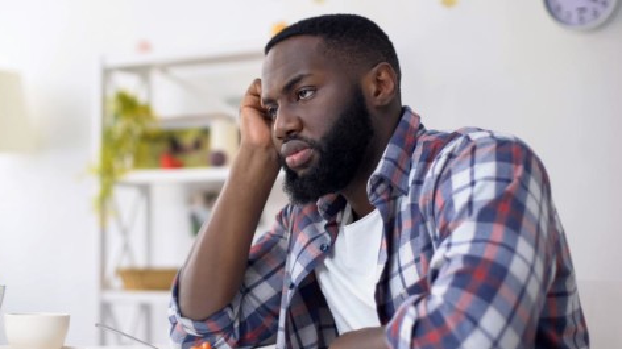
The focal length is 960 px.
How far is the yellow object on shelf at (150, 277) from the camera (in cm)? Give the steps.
Endpoints: (116, 273), (177, 273)
True span: about 21.1 cm
Span in the image = 177 - 116 = 61 px
Depth = focal length * true span / span in the image = 960 * 21.1 / 61 = 332.1 cm
